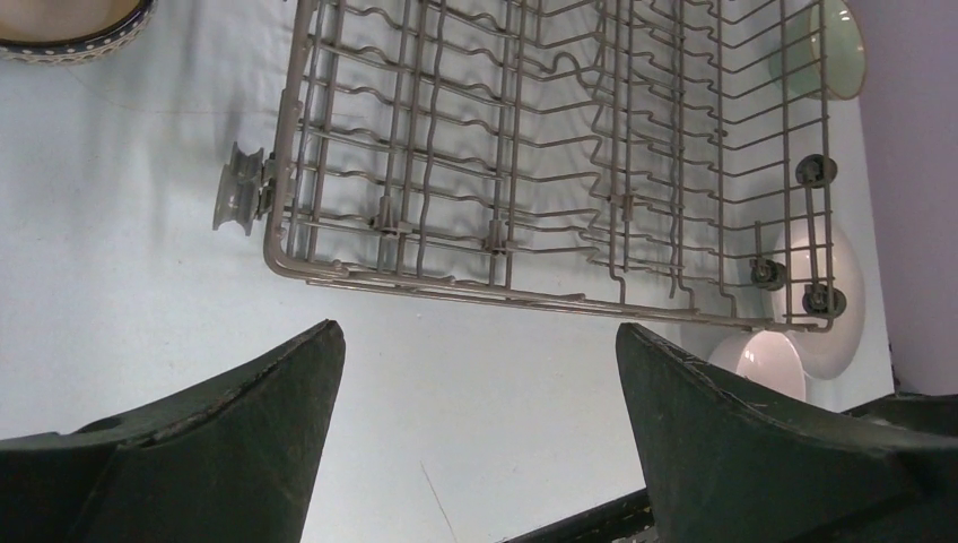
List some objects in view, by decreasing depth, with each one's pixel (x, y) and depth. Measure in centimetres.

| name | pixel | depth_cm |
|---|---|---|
| pale green bowl | [845, 51] | 56.7 |
| white plate | [824, 355] | 52.9 |
| white plate | [768, 359] | 48.3 |
| metal dish rack | [620, 158] | 43.9 |

